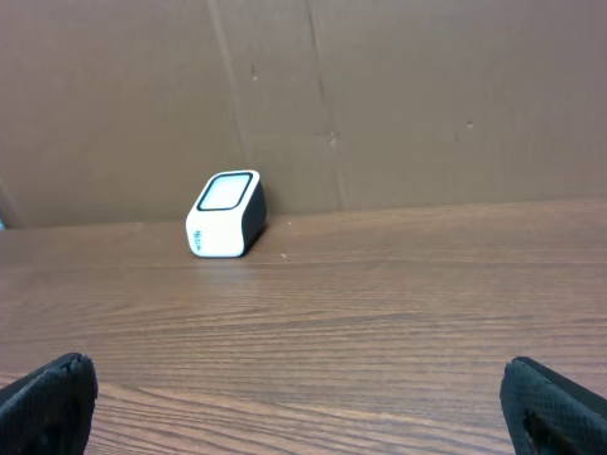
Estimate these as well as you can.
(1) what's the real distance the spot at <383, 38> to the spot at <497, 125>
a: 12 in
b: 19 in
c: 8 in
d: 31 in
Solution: c
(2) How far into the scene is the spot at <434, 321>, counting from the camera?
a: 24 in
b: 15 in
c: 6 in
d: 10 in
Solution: b
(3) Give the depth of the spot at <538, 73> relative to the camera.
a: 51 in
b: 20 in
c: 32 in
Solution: b
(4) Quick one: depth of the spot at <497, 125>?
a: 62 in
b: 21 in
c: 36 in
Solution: b
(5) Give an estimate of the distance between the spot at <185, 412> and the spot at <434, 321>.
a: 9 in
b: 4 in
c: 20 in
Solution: a
